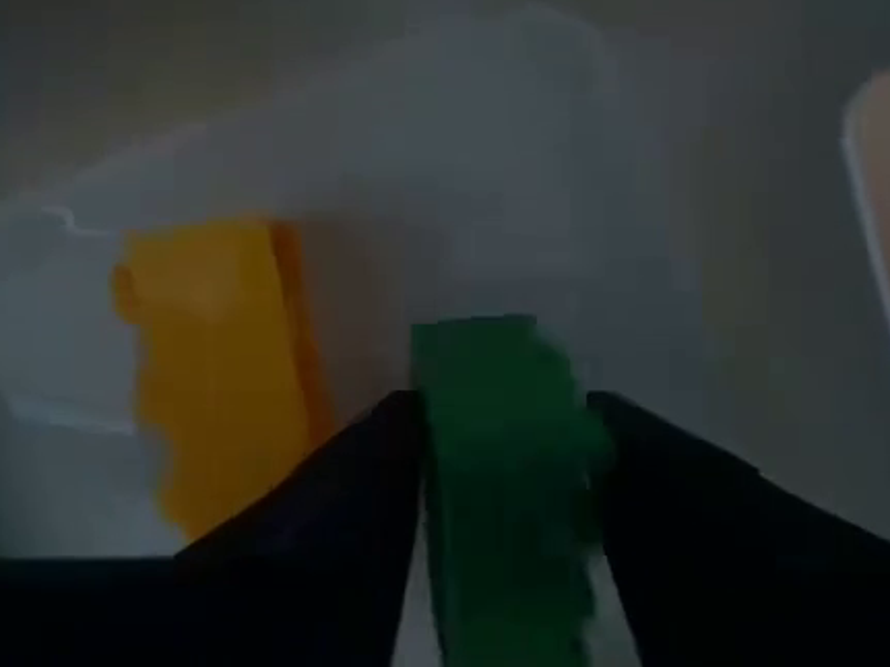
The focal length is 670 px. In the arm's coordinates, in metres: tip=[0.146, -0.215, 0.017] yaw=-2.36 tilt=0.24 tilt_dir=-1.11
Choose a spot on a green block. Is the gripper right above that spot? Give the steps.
Green block: at (500, 473)
Where the gripper would land: (509, 417)
Gap right in the picture ≈ -0.006 m
Gap up in the picture ≈ 0.000 m
Picture right, in the arm's axes = (cos(yaw), sin(yaw)) = (cos(-2.36), sin(-2.36)) = (-0.710, -0.704)
Picture up, in the arm's axes = (-sin(yaw), cos(yaw)) = (0.704, -0.710)
Move = gap right × picture right + gap up × picture up = -0.006 × (-0.710, -0.704) + 0.000 × (0.704, -0.710) = (0.004, 0.004) m
Goal = tip + move = (0.146, -0.215) + (0.004, 0.004) = (0.150, -0.211) m
Distance to move = √(0.004² + 0.004²) = 0.006 m
Lined up (within 0.02 m)? 0.006 < 0.02, so yes
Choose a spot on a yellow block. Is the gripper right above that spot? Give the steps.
Yellow block: at (215, 366)
Where the gripper would land: (509, 417)
Gap right in the picture ≈ -0.046 m
Gap up in the picture ≈ 0.010 m
Picture right, in the arm's axes = (cos(yaw), sin(yaw)) = (cos(-2.36), sin(-2.36)) = (-0.710, -0.704)
Picture up, in the arm's axes = (-sin(yaw), cos(yaw)) = (0.704, -0.710)
Move = gap right × picture right + gap up × picture up = -0.046 × (-0.710, -0.704) + 0.010 × (0.704, -0.710) = (0.040, 0.025) m
Goal = tip + move = (0.146, -0.215) + (0.040, 0.025) = (0.186, -0.190) m
Distance to move = √(0.040² + 0.025²) = 0.047 m
Lined up (within 0.02 m)? 0.047 ≥ 0.02, so no
